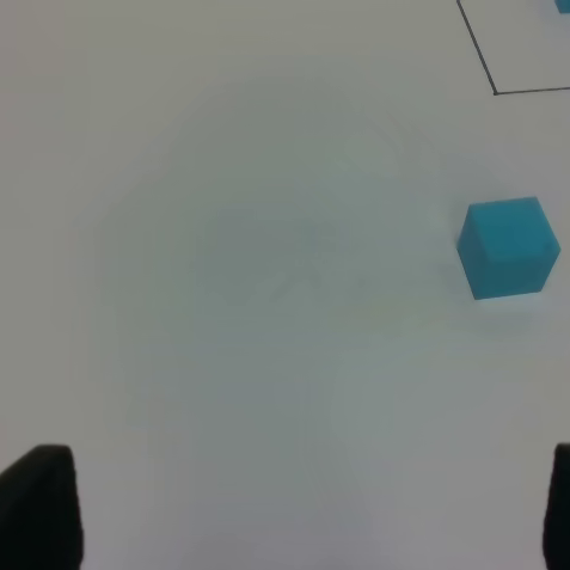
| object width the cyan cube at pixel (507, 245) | 5.8 centimetres |
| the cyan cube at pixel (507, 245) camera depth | 39.0 centimetres |
